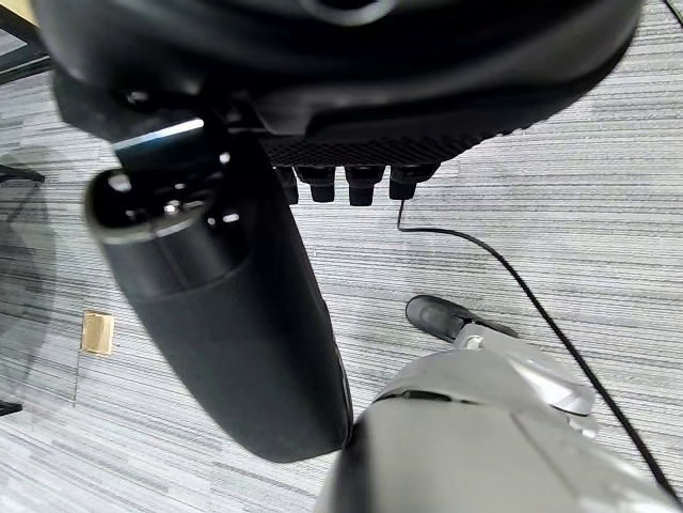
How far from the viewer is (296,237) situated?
0.221ft

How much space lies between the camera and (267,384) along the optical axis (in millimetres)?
68

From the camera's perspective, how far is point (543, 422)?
13.1cm

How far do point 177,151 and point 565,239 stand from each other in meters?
0.66

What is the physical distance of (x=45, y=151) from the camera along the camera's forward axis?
1045 mm

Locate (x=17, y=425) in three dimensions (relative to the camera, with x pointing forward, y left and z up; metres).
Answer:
(0.990, 1.009, -0.496)

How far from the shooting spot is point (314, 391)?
7.6 cm

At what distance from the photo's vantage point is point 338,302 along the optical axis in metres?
0.67

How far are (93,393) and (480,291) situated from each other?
3.360 feet

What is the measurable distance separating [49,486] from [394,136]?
1.38 m

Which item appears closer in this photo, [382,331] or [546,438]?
[546,438]

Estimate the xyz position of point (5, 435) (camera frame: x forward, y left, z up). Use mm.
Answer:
(1010, 1075, -541)

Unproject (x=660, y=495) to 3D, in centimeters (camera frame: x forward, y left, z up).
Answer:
(9.7, -9.9, -7.1)

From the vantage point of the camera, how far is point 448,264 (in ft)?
2.00

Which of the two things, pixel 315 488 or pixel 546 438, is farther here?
pixel 315 488

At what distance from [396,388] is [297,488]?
2.274ft

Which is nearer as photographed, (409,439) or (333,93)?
(333,93)

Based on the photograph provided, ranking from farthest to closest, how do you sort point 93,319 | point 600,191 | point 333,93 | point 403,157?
1. point 93,319
2. point 600,191
3. point 403,157
4. point 333,93

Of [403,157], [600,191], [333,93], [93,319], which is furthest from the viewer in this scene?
[93,319]

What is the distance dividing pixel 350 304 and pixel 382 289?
7.4cm

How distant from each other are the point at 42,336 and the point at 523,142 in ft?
4.51

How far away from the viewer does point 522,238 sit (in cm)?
57.9

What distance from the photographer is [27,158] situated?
3.534 ft
